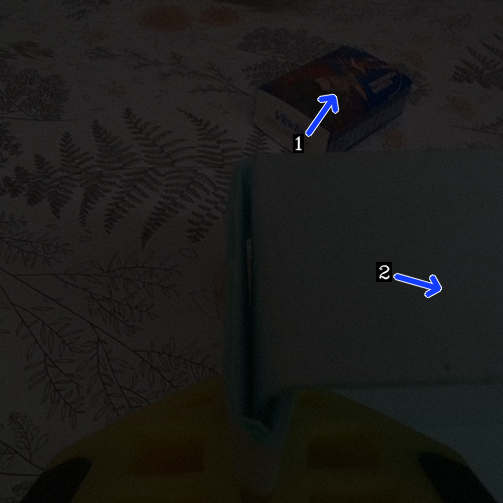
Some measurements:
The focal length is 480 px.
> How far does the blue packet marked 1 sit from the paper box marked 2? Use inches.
8
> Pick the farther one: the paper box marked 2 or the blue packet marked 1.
blue packet
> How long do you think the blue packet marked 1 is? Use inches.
3
